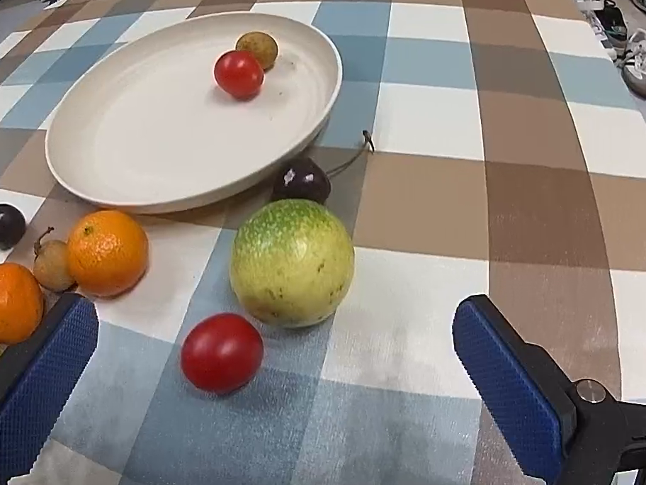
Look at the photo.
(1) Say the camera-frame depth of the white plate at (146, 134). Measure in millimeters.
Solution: 312 millimeters from the camera.
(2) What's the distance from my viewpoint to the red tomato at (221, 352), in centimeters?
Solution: Roughly 16.4 centimeters from the viewpoint.
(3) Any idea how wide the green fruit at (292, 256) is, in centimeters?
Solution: 5.0 centimeters or so.
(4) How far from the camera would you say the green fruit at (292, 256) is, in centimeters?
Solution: Estimated at 16.5 centimeters.
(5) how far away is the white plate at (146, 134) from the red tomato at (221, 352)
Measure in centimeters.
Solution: That's roughly 19.5 centimeters.
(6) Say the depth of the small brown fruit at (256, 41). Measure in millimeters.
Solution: The depth is 320 millimeters.
